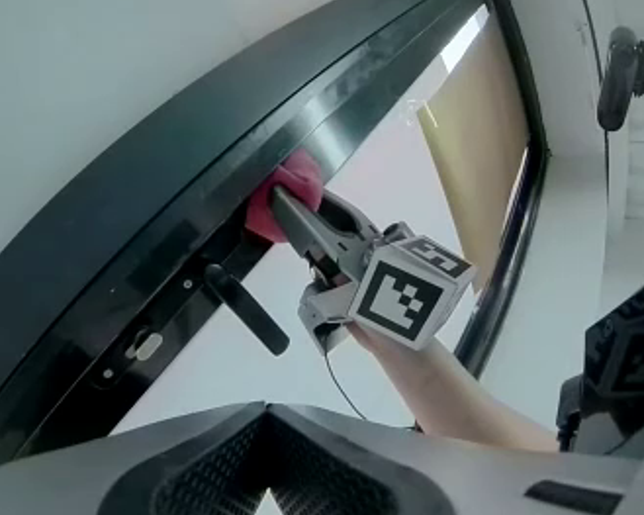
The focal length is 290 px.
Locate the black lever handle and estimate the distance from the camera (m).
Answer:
(241, 306), 0.268 m

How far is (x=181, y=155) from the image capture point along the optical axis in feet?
0.726

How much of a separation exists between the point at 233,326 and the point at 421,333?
22.0 cm

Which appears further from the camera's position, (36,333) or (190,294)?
(190,294)

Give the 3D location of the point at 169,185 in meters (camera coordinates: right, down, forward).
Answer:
(-0.123, -0.059, 0.214)

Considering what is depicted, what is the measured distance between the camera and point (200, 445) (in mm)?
66

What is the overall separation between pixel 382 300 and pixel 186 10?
1.232 feet

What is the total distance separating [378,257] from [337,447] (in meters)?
0.186

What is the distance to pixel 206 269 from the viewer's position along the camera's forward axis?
0.268 metres

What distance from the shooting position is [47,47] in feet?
0.536

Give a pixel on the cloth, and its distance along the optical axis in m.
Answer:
[304, 171], 0.302 m

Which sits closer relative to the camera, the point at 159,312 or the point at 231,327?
the point at 159,312

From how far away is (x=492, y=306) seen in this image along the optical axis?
35.13 inches

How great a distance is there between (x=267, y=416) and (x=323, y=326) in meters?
0.216

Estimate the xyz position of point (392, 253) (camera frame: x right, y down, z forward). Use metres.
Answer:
(0.057, -0.003, 0.241)

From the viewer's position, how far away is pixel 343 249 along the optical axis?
28.7 centimetres

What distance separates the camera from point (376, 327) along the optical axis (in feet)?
0.872

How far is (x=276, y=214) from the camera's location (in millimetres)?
299

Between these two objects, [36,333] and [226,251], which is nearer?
[36,333]
